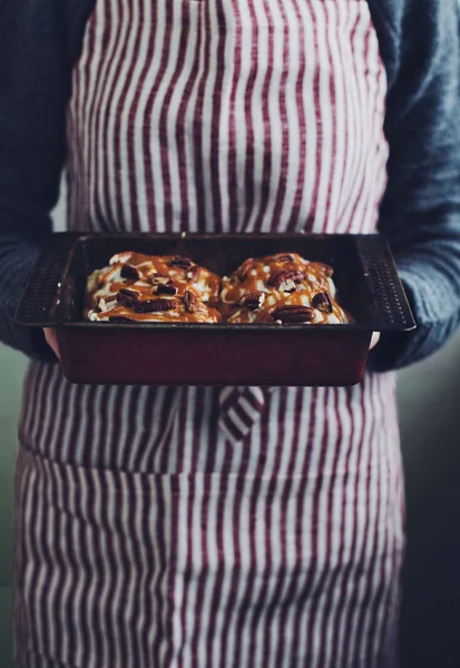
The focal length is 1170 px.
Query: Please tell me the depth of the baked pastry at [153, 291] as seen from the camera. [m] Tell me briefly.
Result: Roughly 0.928 meters from the viewpoint.
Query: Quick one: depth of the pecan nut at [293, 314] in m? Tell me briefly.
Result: It's roughly 0.896 meters from the lens.
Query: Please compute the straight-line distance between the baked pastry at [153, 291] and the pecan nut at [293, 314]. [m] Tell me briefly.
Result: Around 0.115 meters, point to point.
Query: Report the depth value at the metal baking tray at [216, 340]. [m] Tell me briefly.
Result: The depth is 0.839 meters.
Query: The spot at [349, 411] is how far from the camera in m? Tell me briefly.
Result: 1.039 meters or so.
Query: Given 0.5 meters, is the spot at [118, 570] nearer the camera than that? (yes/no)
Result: no
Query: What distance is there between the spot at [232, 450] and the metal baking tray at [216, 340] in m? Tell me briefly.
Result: My estimate is 0.197 meters.
